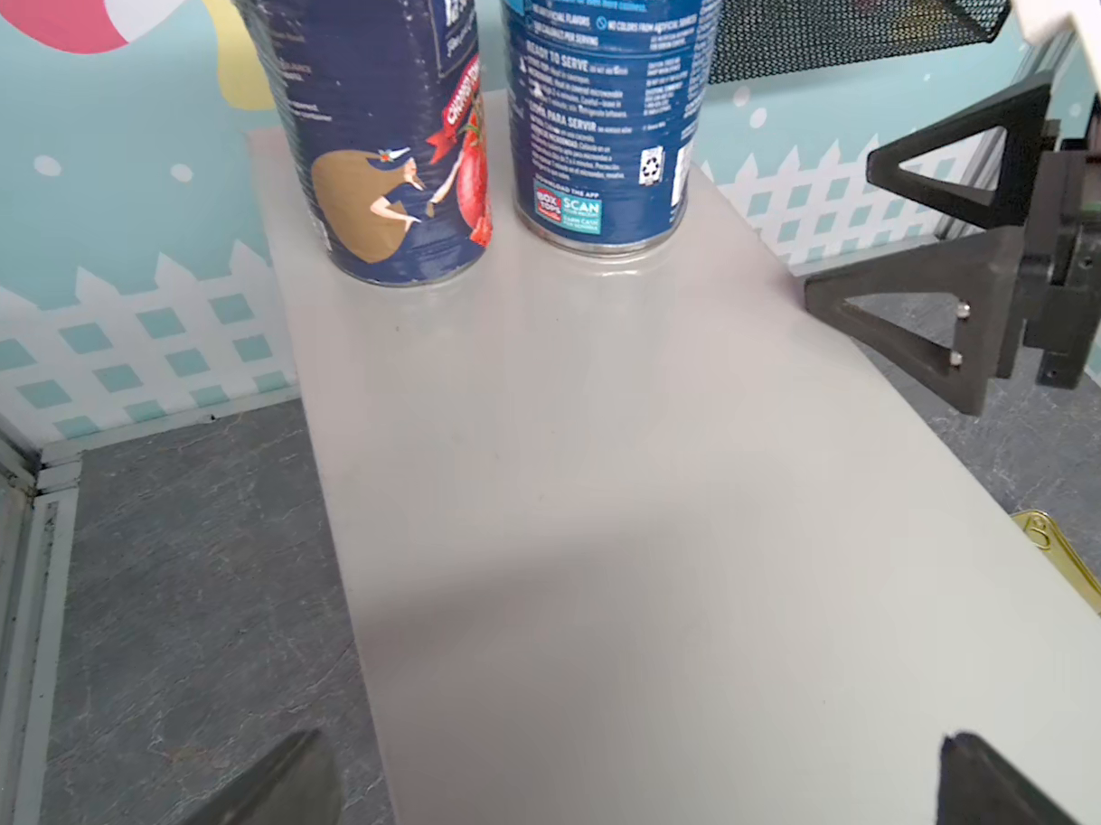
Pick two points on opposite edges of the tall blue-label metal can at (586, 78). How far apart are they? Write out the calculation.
Real size: about 7.4 cm
Edges: (511, 78), (708, 78)
Apparent size = 708 - 511 = 197 px
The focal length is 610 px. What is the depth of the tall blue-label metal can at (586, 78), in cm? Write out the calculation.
Depth = focal length * real size / apparent size = 610 * 7.4 / 197 = 22.9 cm
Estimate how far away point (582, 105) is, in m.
0.222
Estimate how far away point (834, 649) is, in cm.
18.0
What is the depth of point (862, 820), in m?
0.155
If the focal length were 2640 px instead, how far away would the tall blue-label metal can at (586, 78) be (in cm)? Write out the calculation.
Depth = focal length * real size / apparent size = 2640 * 7.4 / 197 = 99.2 cm
